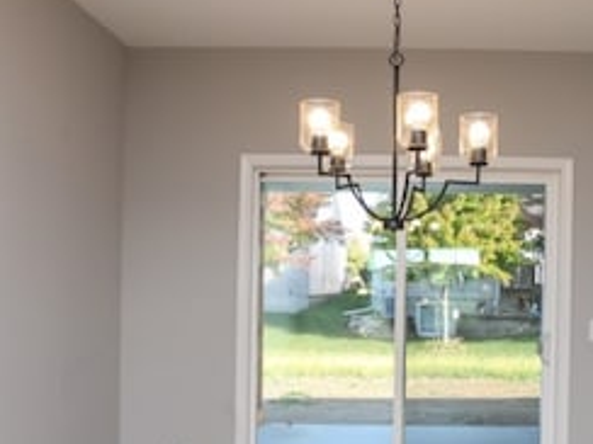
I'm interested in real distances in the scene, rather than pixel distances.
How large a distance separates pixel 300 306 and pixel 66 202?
1.43 meters

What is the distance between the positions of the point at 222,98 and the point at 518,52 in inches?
65.3

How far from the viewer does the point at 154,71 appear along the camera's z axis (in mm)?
4771

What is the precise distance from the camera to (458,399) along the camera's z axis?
4.58 meters

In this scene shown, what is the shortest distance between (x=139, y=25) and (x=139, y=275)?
1.33 m

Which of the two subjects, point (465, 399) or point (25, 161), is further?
point (465, 399)

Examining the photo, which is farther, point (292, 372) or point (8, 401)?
point (292, 372)

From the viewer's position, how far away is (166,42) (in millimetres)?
4665

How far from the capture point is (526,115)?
14.7ft

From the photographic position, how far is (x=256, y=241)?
4704mm

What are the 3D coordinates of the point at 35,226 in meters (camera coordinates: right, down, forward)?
(-1.09, 0.03, 3.68)

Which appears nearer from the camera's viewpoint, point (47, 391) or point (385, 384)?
point (47, 391)

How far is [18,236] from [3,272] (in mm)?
190

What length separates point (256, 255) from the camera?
4.69 metres

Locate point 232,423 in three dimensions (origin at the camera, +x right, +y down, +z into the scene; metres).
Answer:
(-0.35, 1.13, 4.56)

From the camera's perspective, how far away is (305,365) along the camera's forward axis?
4.72m

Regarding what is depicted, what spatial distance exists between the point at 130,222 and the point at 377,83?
1574 mm

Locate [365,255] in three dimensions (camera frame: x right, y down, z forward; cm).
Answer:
(41, 20, 471)

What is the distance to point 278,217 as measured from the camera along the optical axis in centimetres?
477

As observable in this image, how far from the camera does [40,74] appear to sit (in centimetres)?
376

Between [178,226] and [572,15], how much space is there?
236cm
